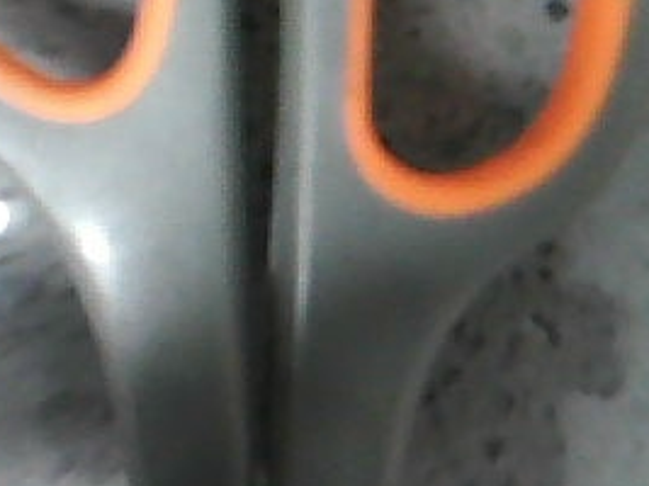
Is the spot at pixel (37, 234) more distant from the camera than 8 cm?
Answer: yes
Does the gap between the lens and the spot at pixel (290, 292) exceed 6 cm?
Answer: yes
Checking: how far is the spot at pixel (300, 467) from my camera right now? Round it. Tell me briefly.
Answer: Roughly 11 cm from the viewpoint.
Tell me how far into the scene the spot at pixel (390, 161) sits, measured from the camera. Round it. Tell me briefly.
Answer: 11 cm or so.
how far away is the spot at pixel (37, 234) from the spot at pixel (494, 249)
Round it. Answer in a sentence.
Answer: It comes to 5 cm.
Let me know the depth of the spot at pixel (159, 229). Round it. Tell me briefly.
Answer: 11 cm from the camera.
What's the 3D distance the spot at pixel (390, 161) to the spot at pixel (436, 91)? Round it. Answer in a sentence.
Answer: My estimate is 2 cm.
